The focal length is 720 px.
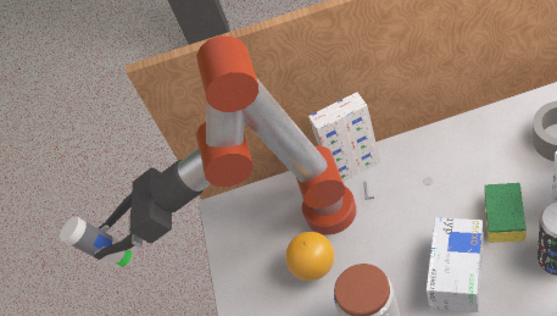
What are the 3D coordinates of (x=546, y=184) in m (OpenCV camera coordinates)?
(0.468, 0.047, 1.210)

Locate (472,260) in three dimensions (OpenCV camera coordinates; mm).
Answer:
(302, 160, 1091)

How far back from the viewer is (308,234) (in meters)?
1.189

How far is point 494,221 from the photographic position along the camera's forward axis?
3.773 feet

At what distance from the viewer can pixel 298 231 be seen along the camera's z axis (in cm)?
128.6

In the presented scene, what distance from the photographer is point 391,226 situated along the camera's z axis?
1241 mm

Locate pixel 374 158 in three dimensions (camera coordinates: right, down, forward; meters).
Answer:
(0.179, 0.000, 1.315)

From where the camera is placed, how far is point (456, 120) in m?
1.348

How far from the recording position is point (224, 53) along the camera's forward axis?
969 millimetres

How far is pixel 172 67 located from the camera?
121.6cm

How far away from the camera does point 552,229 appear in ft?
3.353

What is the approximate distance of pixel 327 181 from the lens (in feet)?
3.794
